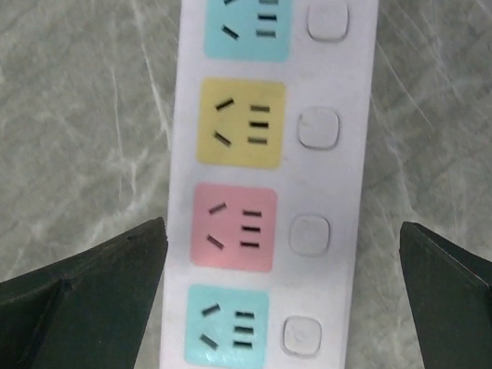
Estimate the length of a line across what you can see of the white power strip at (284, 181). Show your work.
True size ≈ 7.7 cm
Opposite edges: (171, 173), (361, 187)
Apparent size = √((361 − 171)² + (187 − 173)²) = 191 px
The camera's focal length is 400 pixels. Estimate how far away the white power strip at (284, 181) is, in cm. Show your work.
Distance = focal length × true size ÷ apparent size = 400 × 7.7 ÷ 191 = 16.1 cm
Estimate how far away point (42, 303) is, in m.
0.08
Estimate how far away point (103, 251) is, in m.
0.11
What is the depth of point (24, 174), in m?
0.20
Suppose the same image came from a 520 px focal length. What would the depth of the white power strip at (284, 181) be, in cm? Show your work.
Distance = focal length × true size ÷ apparent size = 520 × 7.7 ÷ 191 = 21.0 cm
